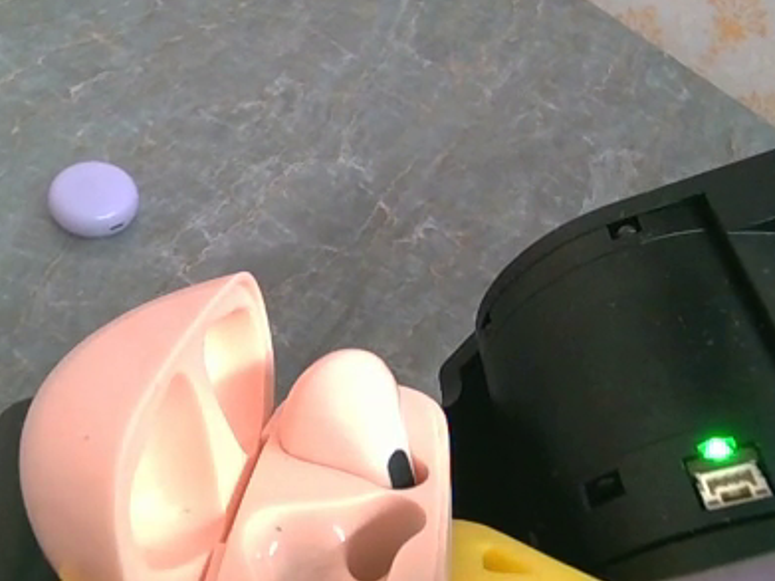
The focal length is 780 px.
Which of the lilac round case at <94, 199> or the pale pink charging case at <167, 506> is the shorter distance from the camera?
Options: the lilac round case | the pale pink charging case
the pale pink charging case
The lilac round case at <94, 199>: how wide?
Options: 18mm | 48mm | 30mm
48mm
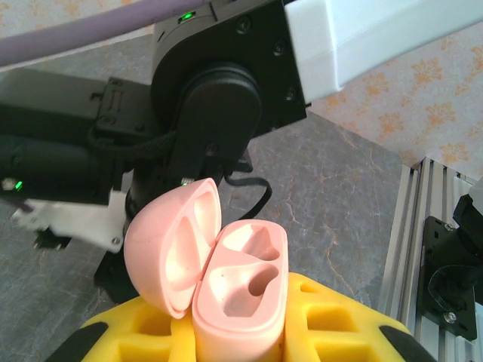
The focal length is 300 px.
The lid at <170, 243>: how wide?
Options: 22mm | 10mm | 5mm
22mm
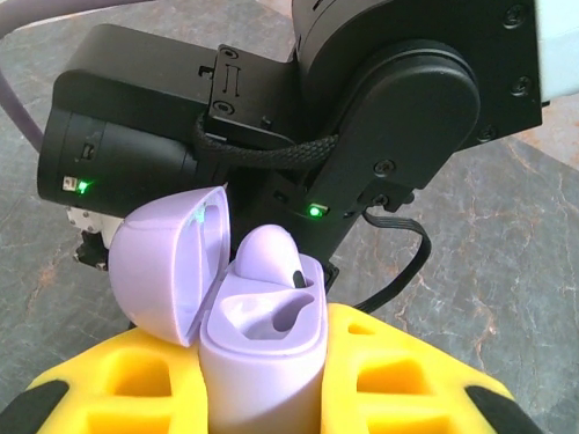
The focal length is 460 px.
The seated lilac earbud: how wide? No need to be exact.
12mm
